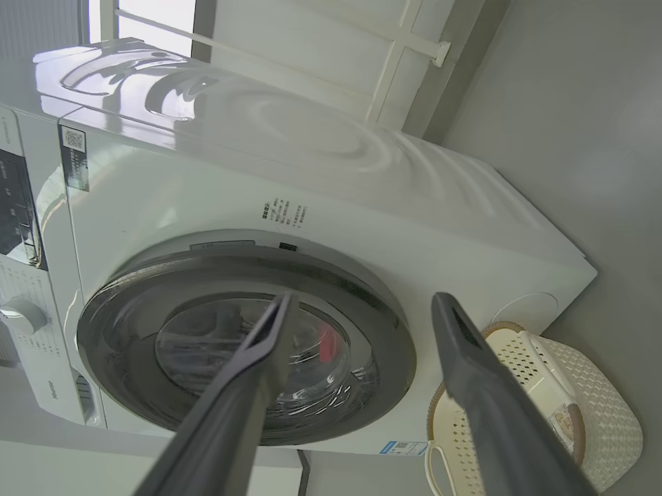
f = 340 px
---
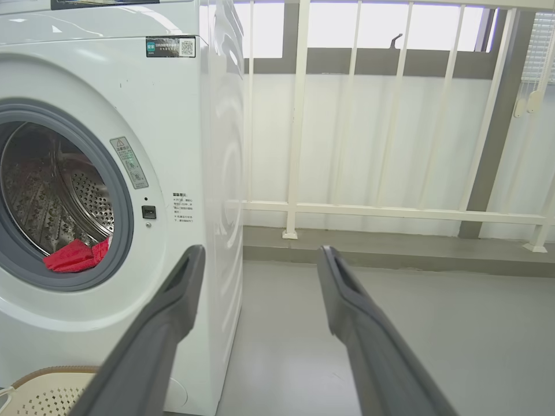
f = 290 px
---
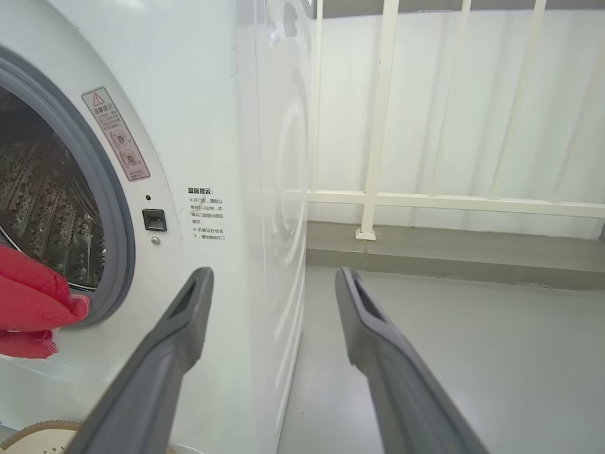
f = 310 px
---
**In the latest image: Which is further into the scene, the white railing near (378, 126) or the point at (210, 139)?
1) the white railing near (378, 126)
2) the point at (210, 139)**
1

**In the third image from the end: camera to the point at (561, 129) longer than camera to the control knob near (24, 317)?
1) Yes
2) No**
1

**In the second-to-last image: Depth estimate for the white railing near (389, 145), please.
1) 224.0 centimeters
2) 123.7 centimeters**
2

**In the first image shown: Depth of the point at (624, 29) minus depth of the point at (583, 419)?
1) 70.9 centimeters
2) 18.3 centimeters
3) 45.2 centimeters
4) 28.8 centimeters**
2

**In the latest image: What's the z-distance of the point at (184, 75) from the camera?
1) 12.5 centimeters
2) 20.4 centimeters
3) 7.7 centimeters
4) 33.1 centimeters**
2

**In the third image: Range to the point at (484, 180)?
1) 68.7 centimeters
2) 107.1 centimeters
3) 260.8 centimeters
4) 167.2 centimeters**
2

